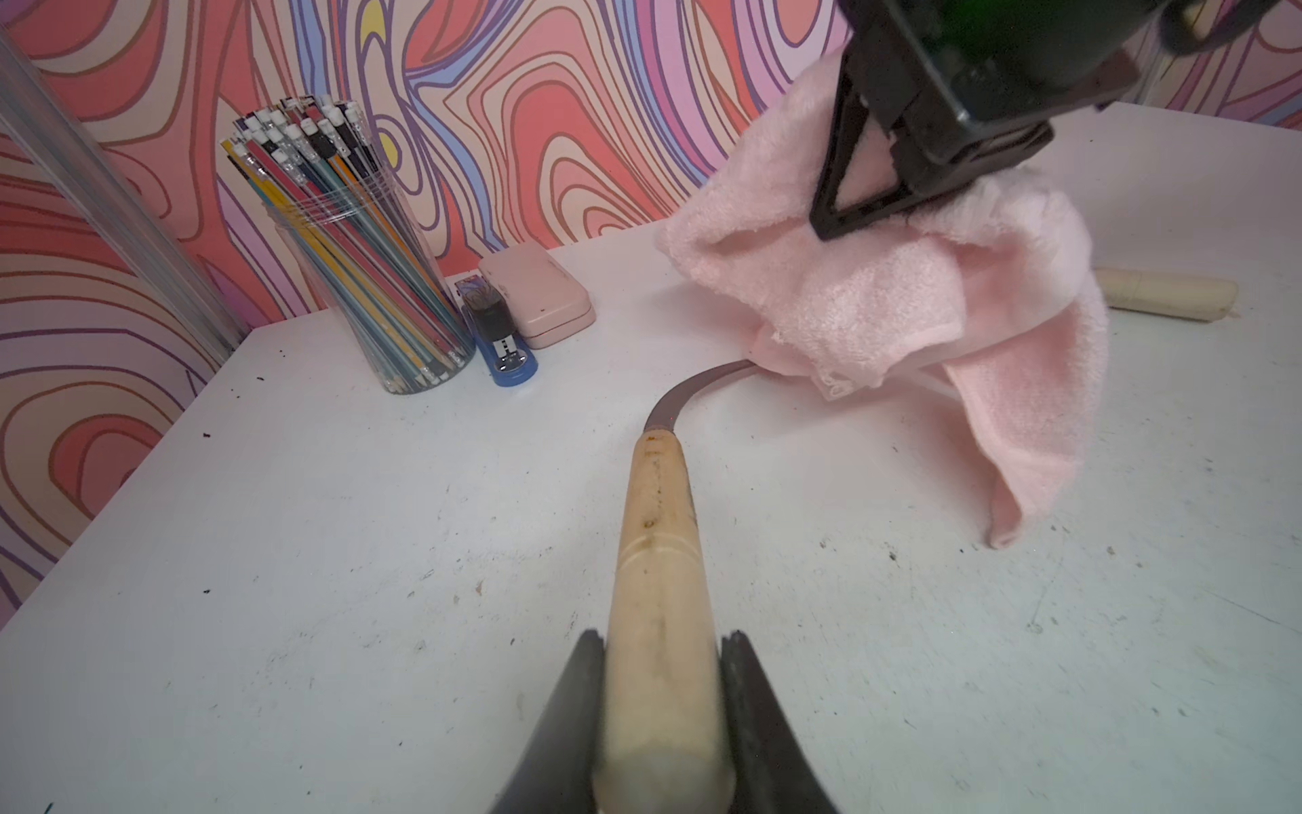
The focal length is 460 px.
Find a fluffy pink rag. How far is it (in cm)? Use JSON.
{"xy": [965, 289], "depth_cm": 18.5}
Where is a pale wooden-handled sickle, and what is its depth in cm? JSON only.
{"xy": [662, 758], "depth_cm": 6.2}
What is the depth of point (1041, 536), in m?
0.212
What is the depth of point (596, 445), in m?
0.303
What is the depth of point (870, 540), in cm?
22.4
